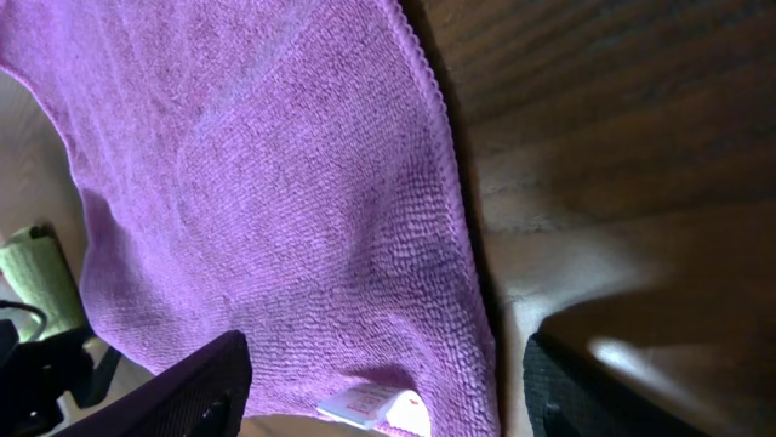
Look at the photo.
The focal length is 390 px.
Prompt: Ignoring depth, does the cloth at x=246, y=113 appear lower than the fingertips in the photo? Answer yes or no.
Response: no

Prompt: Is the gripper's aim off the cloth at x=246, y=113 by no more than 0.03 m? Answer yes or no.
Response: no

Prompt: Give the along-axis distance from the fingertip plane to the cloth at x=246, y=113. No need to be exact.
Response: 0.06 m

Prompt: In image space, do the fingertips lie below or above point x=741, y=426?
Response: above

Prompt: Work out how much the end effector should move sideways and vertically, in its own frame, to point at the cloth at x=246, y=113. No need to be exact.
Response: left: 0.05 m, up: 0.05 m

